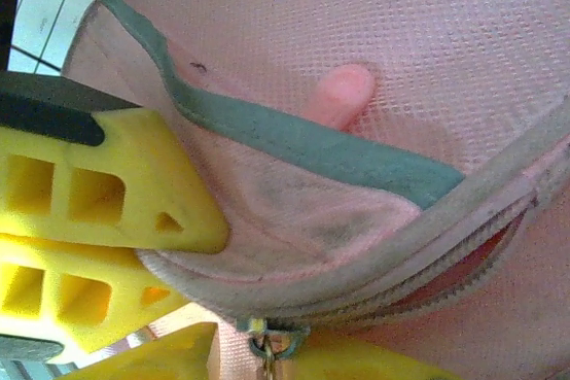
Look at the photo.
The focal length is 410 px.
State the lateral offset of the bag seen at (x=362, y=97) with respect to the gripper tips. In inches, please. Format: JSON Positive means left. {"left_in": -1.0}
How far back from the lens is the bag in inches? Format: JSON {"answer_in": 3.8}
